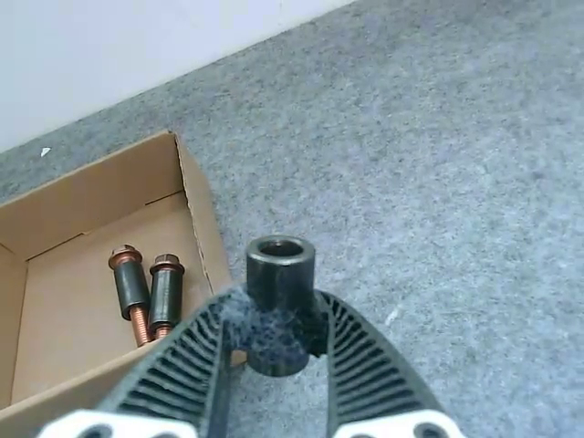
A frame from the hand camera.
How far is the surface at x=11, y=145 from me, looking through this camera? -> 42.5 cm
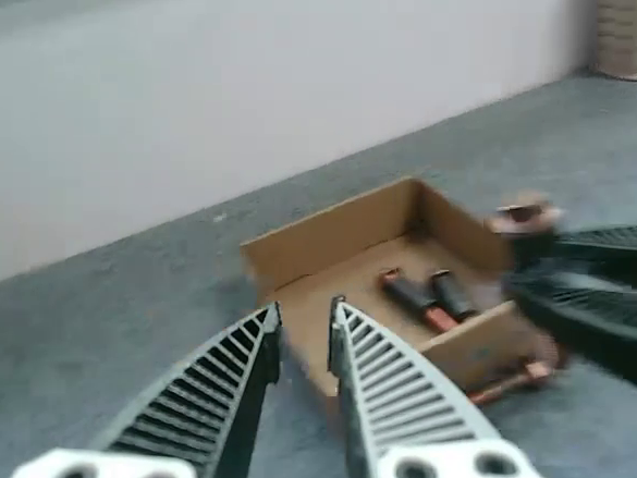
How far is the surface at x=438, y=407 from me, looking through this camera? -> 8.9 cm
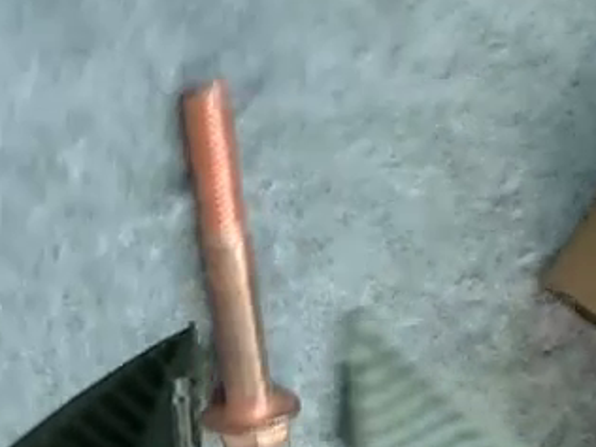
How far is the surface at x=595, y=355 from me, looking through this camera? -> 19.9 cm
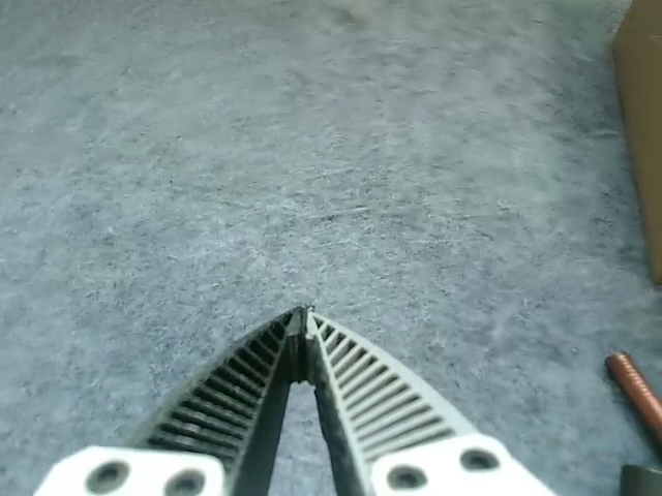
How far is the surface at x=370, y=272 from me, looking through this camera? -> 21.0 cm
